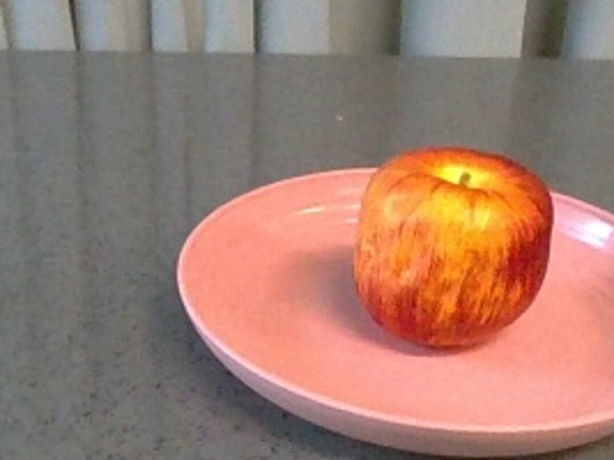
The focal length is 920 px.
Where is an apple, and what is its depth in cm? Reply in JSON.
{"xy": [451, 254], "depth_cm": 29.9}
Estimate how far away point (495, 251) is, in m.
0.30
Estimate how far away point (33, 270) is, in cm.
39.7
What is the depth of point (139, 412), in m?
0.31
